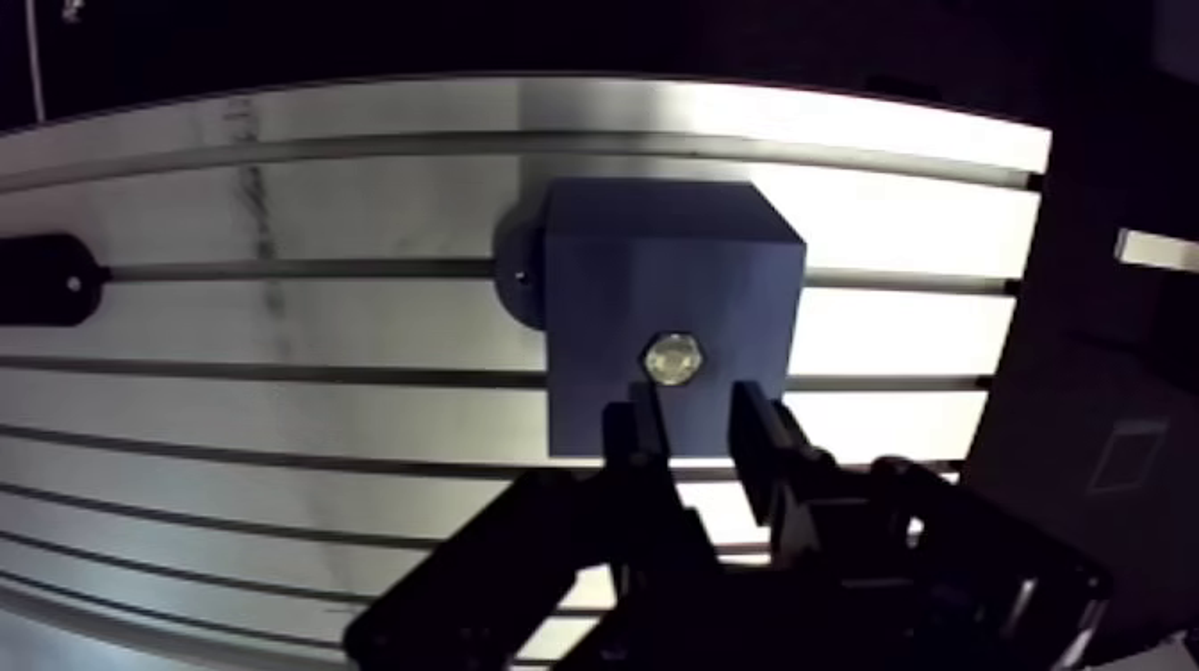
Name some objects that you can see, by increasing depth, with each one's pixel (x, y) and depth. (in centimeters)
1. blue box: [630, 263]; 18.9 cm
2. metal hex nut: [669, 359]; 20.0 cm

